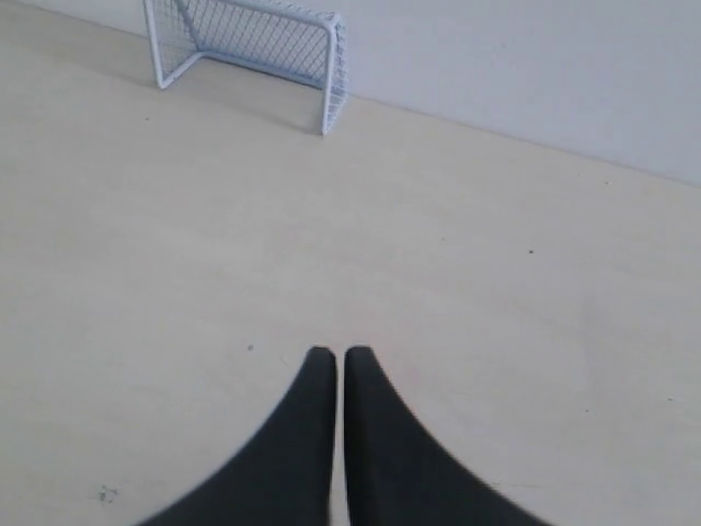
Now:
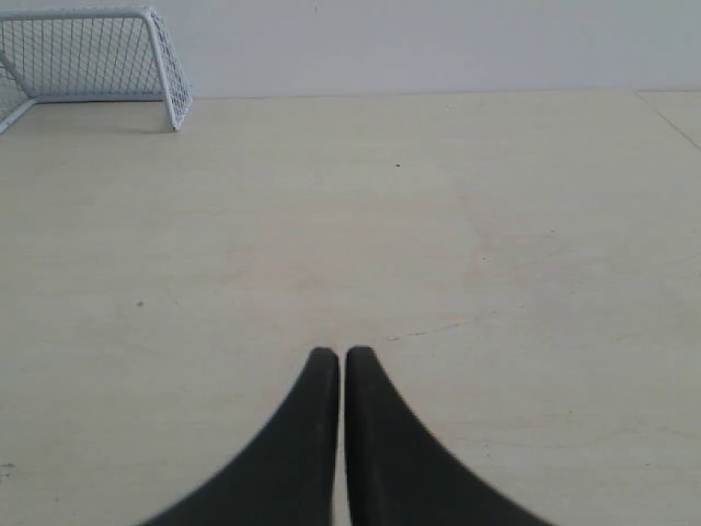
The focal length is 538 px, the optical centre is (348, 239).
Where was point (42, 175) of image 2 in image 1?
[193, 155]
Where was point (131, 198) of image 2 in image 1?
[267, 212]
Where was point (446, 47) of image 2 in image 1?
[633, 124]
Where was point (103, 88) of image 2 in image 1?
[267, 59]
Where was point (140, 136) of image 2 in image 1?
[290, 131]
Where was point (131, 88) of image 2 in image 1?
[294, 67]
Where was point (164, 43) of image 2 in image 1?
[339, 49]
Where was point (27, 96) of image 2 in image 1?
[196, 49]
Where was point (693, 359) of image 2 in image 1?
out of view
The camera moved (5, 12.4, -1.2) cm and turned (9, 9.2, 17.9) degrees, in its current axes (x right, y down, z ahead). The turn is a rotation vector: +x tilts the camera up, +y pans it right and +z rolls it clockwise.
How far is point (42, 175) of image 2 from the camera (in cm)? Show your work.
Same point in image 1: (193, 155)
Lens distortion: small
Without the rotation = (193, 155) rotated by (-9, -9.2, -17.9) degrees = (90, 305)
Disparity in y = 305 - 175 = 130 px
Pixels from centre = 305 - 239 = 66 px
Depth = (focal length * move down - pixels from centre * move ahead) / disparity = (538 * 12.4 - 66 * (-1.2)) / 130 = (6671.2 - (-79.2)) / 130 = 6750.4 / 130 = 51.9 cm
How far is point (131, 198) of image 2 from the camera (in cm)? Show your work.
Same point in image 1: (267, 212)
Lens distortion: small
Without the rotation = (267, 212) rotated by (-9, -9.2, -17.9) degrees = (185, 338)
Disparity in y = 338 - 198 = 140 px
Pixels from centre = 338 - 239 = 99 px
Depth = (focal length * move down - pixels from centre * move ahead) / disparity = (538 * 12.4 - 99 * (-1.2)) / 140 = (6671.2 - (-118.8)) / 140 = 6790 / 140 = 48.5 cm
